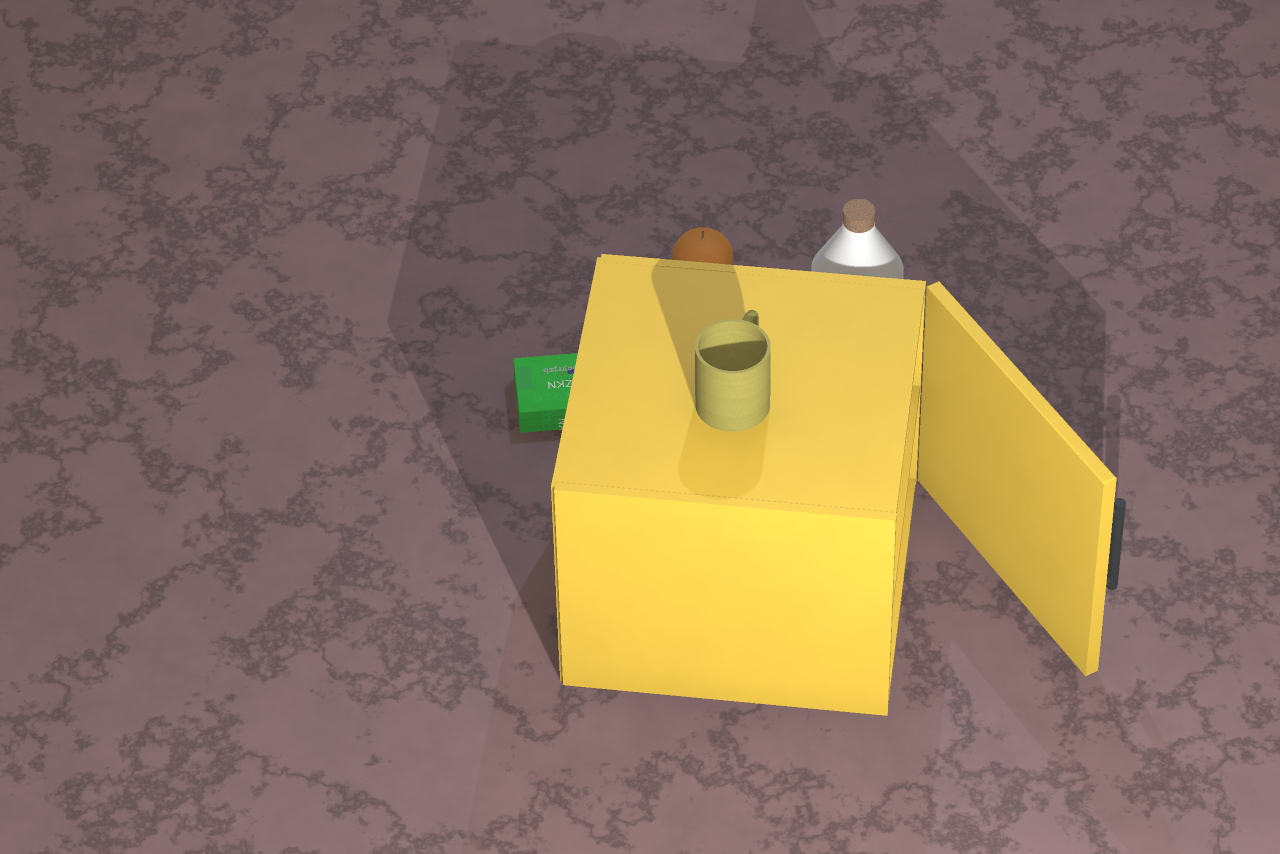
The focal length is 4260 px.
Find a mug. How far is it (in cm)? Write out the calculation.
Location: (733, 373)
Edges: (733, 319), (733, 431)
Apparent size = 431 − 319 = 112 px
Actual size ≈ 10.1 cm
Distance = focal length × actual size ÷ apparent size = 4260 × 10.1 ÷ 112 = 384.2 cm
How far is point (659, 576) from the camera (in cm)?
388.0
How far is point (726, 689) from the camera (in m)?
3.985
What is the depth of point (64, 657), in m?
4.046
